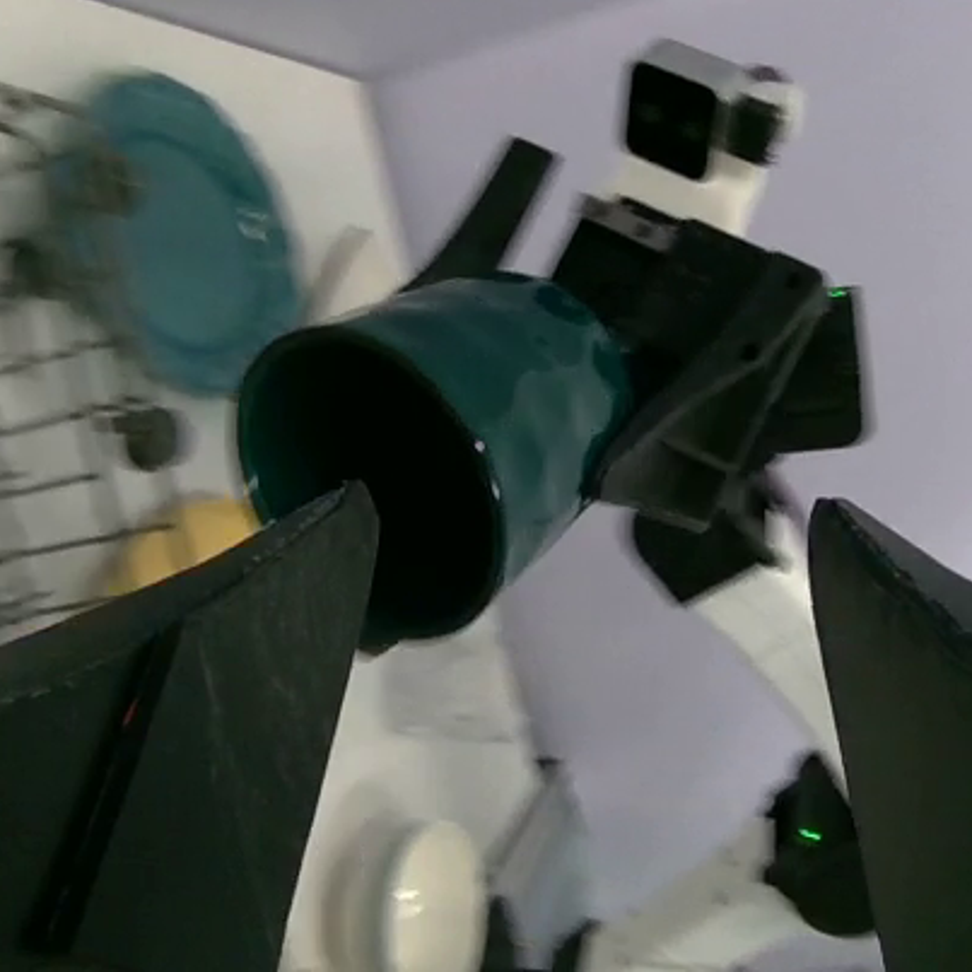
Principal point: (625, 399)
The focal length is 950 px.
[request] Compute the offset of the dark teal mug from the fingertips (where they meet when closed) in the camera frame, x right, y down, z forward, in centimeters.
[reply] (-3.1, -1.8, 7.5)
